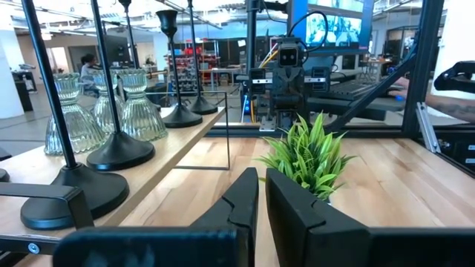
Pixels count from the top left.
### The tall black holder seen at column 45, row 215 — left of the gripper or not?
Yes

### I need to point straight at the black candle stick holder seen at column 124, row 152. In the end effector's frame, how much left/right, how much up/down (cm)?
You'd move 12.3 cm left and 3.9 cm down.

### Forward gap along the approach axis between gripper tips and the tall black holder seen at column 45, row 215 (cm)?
That'd be 2.1 cm.

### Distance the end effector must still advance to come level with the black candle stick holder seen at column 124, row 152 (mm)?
Around 116 mm forward.

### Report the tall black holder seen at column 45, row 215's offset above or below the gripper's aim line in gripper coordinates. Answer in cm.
Go 3.9 cm down.

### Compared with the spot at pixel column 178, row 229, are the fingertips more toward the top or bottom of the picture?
The fingertips are closer to the top edge than the spot at pixel column 178, row 229.

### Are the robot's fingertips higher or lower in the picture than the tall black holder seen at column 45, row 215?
The robot's fingertips are higher in the picture.

